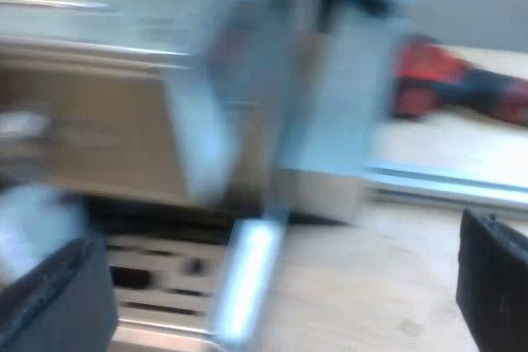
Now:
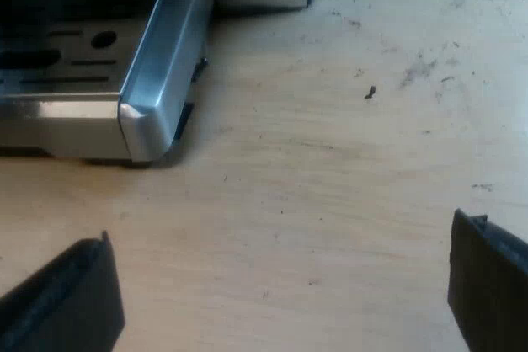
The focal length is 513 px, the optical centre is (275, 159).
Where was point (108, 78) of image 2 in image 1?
[196, 312]
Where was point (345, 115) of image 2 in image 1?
[389, 347]
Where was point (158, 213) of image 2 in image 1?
out of view
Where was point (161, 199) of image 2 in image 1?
out of view
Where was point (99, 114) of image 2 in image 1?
[191, 350]
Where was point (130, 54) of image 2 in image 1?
[216, 287]
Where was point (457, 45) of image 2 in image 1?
hidden
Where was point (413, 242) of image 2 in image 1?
out of view
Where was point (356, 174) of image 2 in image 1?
out of view
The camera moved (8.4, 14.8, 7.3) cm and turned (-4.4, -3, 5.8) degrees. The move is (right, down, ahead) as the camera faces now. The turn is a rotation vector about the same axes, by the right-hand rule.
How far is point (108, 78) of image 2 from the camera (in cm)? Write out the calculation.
Match in image 1: (196, 312)
Lens distortion: small
With the camera's turn undone = (196, 312) rotated by (4.4, 3, -5.8) degrees = (238, 275)
Parallax in y = 275 − 78 = 197 px
Pixels from centre = 275 − 159 = 116 px
Depth = (focal length × move down − pixels from centre × move ahead) ÷ parallax = (513 × 14.8 − 116 × 7.3) ÷ 197 = (7592.4 − 846.8) ÷ 197 = 6745.6 ÷ 197 = 34.2 cm
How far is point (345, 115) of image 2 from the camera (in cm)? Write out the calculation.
Match in image 1: (389, 347)
Lens distortion: small
With the camera's turn undone = (389, 347) rotated by (4.4, 3, -5.8) degrees = (431, 292)
Parallax in y = 292 − 115 = 177 px
Pixels from centre = 292 − 159 = 133 px
Depth = (focal length × move down − pixels from centre × move ahead) ÷ parallax = (513 × 14.8 − 133 × 7.3) ÷ 177 = (7592.4 − 970.9) ÷ 177 = 6621.5 ÷ 177 = 37.4 cm
